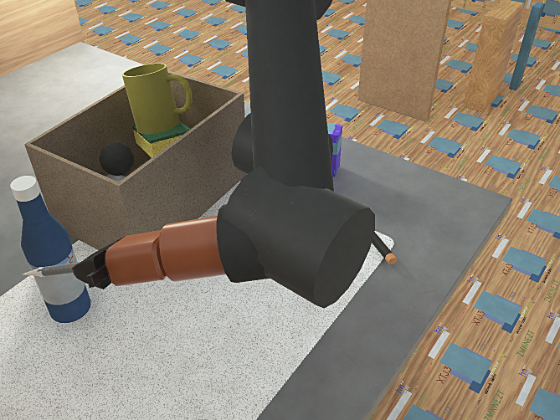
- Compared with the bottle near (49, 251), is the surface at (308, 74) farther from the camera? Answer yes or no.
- No
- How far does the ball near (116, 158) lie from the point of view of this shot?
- About 91.1 cm
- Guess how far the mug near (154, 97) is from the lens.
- About 91.2 cm
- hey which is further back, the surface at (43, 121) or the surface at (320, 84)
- The surface at (43, 121)
